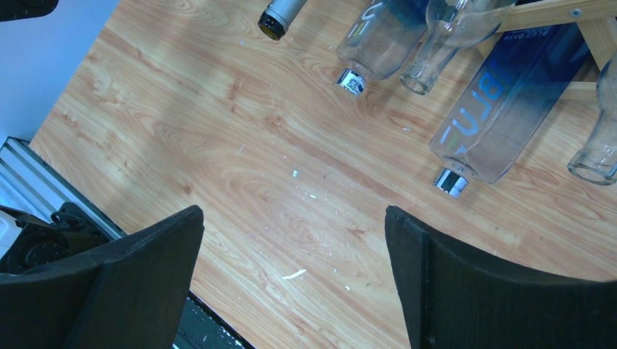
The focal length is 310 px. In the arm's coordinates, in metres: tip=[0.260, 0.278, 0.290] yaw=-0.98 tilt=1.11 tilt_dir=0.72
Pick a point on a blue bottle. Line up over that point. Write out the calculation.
Blue bottle: at (502, 109)
Spot straight below the gripper: (353, 233)
Gap right in the image ~ 0.159 m
Gap up in the image ~ 0.113 m
Image right, in the arm's axes = (cos(yaw), sin(yaw)) = (cos(-0.98), sin(-0.98)) = (0.557, -0.830)
Image up, in the arm's axes = (-sin(yaw), cos(yaw)) = (0.830, 0.557)
Move = gap right * image right + gap up * image up = 0.159 * (0.557, -0.830) + 0.113 * (0.830, 0.557) = (0.182, -0.069) m
Target = tip + move = (0.260, 0.278) + (0.182, -0.069) = (0.442, 0.209) m
Length of the move = sqrt(0.182**2 + (-0.069)**2) = 0.195 m
Lined up already (within 0.02 m)? 0.195 >= 0.02, so no
